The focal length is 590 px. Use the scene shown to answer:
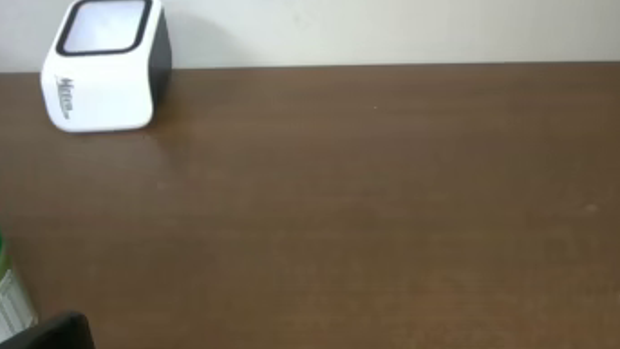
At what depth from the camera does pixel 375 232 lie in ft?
1.272

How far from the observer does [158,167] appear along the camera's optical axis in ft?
1.590

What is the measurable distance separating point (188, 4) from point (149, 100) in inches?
5.57

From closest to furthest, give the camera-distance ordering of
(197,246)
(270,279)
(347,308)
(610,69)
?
(347,308), (270,279), (197,246), (610,69)

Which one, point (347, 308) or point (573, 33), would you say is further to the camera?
point (573, 33)

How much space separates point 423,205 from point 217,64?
330 mm

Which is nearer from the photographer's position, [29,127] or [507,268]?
[507,268]

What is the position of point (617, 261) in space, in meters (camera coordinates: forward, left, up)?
(0.340, -0.187, -0.053)

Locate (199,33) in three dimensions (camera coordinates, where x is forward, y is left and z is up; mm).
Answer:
(628, 115, 149)

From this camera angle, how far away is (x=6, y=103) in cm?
61.2

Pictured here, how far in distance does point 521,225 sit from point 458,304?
8.5 centimetres

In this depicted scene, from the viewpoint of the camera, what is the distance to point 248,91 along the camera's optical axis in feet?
1.939

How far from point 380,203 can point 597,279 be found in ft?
0.494

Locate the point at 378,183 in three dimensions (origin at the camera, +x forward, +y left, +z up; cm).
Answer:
(43.4, -5.2, -0.6)

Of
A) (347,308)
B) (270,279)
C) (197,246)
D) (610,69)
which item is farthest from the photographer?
(610,69)

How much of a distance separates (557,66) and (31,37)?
1.839 ft

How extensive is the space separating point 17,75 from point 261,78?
275 mm

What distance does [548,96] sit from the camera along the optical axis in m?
0.525

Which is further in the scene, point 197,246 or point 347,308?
point 197,246

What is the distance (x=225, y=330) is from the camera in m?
0.333

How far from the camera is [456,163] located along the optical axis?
1.459 feet

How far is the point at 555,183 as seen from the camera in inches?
16.20

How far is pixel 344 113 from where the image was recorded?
53.5 cm
